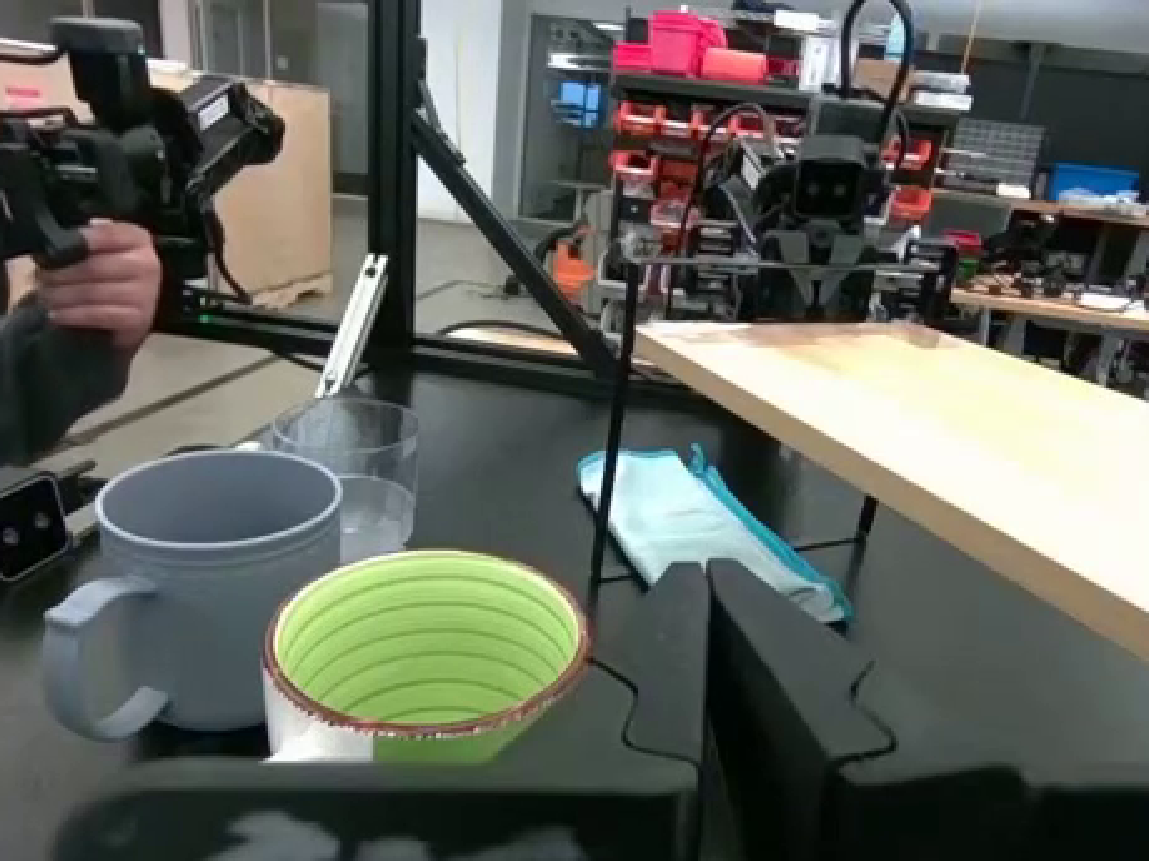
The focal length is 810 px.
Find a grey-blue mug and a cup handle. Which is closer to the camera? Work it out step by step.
Grey-blue mug: at (221, 516), depth ~ 34.7 cm
Cup handle: at (71, 616), depth ~ 25.6 cm
Compare the depths: 25.6 < 34.7
Closer to the camera: cup handle
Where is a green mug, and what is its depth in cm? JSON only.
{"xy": [426, 649], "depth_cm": 26.7}
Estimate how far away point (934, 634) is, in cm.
44.3
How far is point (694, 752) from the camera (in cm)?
5.9
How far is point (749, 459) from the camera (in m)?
0.668
